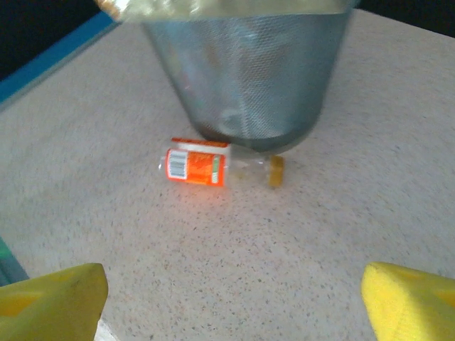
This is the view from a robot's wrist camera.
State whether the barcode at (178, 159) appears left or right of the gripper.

left

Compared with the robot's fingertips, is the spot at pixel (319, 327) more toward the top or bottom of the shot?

bottom

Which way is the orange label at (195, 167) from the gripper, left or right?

left

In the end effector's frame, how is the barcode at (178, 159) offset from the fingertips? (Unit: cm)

6.5 to the left, then 6.6 down, then 25.1 forward

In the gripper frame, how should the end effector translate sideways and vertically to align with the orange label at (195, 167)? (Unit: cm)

4.4 to the left, then 7.4 down

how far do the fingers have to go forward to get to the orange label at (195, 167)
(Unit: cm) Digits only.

24.5

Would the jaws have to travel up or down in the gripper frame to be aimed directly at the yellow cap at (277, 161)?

down

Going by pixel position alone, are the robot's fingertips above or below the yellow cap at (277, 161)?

below

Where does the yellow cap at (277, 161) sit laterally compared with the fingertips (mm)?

59 to the right

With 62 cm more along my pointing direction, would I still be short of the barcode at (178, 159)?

nope

